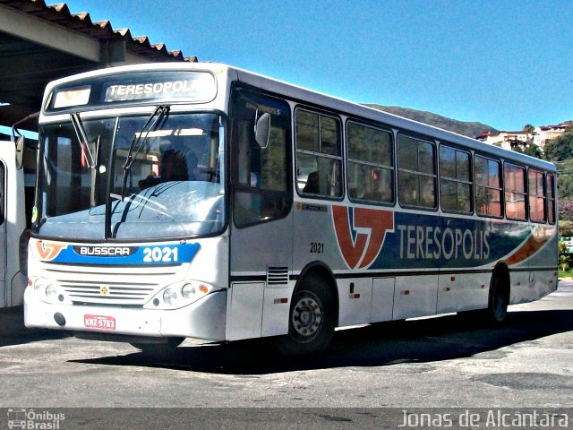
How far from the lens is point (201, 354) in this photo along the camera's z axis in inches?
427

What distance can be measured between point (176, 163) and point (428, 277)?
537 cm

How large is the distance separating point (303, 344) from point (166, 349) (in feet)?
6.91

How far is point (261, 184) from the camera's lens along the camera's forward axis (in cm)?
933

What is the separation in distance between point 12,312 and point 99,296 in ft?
23.4

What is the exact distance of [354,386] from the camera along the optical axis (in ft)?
27.3

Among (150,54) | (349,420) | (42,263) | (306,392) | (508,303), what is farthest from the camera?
(150,54)

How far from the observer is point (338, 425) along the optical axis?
6.52 meters

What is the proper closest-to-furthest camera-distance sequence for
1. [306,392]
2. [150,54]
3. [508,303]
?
[306,392]
[508,303]
[150,54]

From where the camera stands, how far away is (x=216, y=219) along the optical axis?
8.65 metres

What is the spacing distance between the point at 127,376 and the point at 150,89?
2.96m

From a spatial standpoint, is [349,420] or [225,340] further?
[225,340]

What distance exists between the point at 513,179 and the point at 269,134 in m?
8.27

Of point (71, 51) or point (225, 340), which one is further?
point (71, 51)

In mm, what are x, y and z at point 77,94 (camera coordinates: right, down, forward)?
(-2308, -1329, 9727)

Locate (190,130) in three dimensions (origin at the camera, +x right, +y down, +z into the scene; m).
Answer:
(-0.98, -0.86, 8.94)

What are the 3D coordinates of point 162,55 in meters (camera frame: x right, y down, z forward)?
(-2.63, -3.39, 18.72)

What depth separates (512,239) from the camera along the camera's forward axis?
637 inches

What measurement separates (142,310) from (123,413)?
2083 millimetres

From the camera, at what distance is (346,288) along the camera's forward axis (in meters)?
10.8

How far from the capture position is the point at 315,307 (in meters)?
10.2

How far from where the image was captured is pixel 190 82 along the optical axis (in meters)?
9.05

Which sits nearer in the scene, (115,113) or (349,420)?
(349,420)
